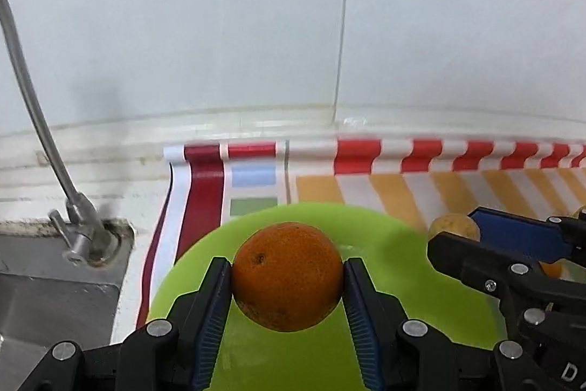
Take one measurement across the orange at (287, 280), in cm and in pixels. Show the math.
Physical size ≈ 3.9 cm
Edge pixels: (287, 222), (287, 331)
Size in the image = 331 - 222 = 109 px
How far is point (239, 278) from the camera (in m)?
0.110
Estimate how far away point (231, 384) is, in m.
0.161
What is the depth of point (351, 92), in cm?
29.1
